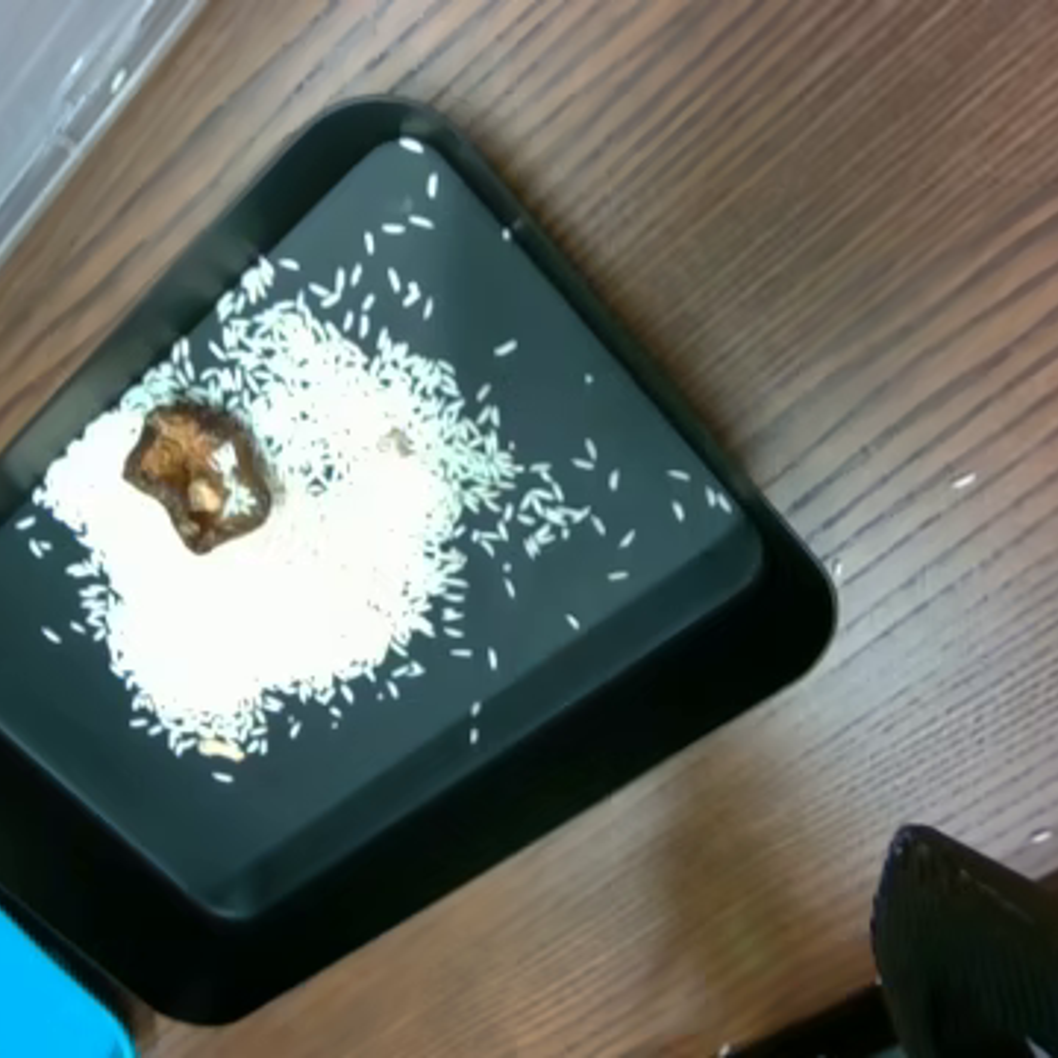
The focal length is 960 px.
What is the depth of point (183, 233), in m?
0.268
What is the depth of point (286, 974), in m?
0.330
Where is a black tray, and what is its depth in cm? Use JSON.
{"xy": [210, 883], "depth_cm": 35.9}
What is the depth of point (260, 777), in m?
0.335
